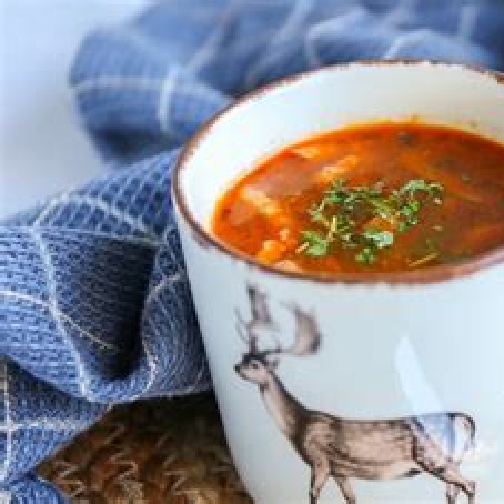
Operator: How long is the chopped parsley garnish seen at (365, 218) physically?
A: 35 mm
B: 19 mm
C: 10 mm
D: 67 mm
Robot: A
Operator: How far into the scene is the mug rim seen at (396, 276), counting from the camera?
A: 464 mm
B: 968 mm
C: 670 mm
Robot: A
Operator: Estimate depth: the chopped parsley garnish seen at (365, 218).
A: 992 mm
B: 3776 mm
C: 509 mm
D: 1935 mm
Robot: C
